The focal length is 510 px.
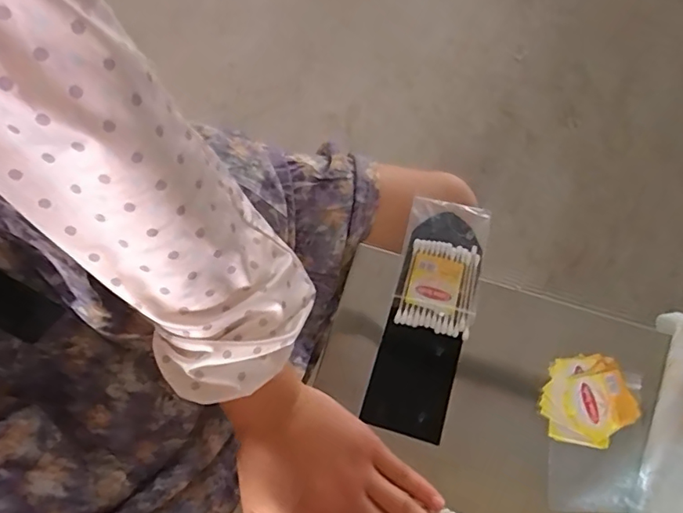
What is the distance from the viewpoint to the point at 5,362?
0.36 metres

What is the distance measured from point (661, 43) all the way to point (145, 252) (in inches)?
53.03

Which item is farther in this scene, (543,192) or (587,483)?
(543,192)

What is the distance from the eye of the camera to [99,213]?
230 millimetres

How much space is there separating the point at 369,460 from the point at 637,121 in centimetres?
104.4

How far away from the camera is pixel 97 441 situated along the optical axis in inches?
15.75

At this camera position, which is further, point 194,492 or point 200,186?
point 194,492

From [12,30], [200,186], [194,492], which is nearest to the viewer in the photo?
[12,30]

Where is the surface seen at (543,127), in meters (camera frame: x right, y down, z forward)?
(0.418, -0.267, 1.067)

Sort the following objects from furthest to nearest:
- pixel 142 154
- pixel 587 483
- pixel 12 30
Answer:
pixel 587 483, pixel 142 154, pixel 12 30

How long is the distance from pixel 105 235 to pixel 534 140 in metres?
0.99

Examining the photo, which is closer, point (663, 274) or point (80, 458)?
point (80, 458)

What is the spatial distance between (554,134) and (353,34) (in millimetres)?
487

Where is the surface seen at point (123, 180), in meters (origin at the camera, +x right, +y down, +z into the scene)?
(-0.092, -0.032, 0.217)

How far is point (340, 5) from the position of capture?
119.8cm

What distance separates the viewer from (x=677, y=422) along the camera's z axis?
14.78 inches

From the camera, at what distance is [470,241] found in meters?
0.42

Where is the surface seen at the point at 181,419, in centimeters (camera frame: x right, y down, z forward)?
(-13.2, 13.4, 42.4)

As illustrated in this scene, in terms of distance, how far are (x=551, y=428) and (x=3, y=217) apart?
39.9 centimetres

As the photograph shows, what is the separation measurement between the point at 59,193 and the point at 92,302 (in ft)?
0.55

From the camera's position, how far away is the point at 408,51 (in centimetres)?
113.9

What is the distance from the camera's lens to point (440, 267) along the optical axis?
1.354 ft

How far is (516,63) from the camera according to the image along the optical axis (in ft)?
3.66
